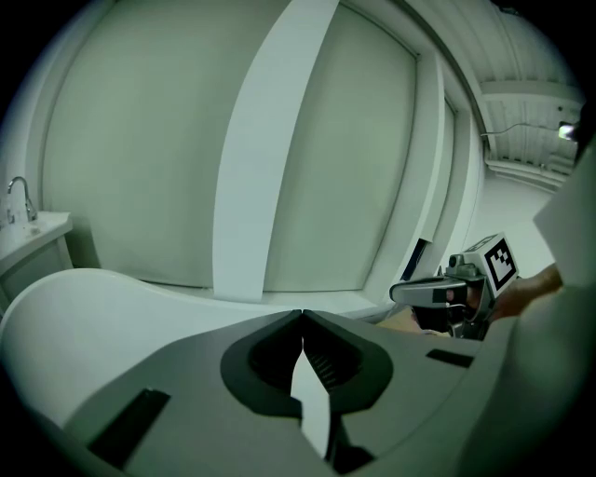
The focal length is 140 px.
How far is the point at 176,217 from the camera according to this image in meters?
0.516

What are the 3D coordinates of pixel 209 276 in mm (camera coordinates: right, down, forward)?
(-481, 198, 661)

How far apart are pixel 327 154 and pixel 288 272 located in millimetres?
674

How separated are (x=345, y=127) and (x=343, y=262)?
800 millimetres

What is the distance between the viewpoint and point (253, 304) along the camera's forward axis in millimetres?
592

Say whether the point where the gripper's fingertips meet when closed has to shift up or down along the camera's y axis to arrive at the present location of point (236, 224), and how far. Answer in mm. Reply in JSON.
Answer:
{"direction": "up", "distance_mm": 105}

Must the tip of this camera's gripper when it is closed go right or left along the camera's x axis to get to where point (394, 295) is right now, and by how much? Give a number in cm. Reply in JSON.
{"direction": "right", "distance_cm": 13.0}

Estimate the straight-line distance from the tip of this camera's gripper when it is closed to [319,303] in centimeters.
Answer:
84.8

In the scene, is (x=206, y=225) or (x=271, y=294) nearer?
(x=206, y=225)

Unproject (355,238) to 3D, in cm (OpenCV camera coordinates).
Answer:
(35.6, -0.6, 86.7)

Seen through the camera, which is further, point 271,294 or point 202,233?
point 271,294

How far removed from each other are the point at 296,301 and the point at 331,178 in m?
0.732

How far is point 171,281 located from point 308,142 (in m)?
1.009

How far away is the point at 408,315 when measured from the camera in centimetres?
71.4

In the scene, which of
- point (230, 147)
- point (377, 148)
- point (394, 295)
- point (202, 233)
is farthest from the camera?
point (377, 148)

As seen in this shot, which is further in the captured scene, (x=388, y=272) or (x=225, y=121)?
(x=388, y=272)

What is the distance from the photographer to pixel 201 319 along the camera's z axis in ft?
1.570

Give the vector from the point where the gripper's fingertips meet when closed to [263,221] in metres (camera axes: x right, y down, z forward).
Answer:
(-0.137, -0.116, 0.377)

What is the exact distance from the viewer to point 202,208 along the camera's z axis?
1.791ft

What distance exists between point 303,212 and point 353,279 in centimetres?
66.3

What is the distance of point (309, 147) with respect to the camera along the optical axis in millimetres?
591

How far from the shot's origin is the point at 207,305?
1.604 ft

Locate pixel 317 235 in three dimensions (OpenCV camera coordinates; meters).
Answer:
(0.097, -0.021, 0.775)

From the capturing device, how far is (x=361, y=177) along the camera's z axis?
2.377ft

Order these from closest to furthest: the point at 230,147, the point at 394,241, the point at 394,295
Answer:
the point at 394,295 < the point at 230,147 < the point at 394,241

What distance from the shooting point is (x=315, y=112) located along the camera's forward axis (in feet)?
1.737

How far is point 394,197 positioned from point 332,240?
551mm
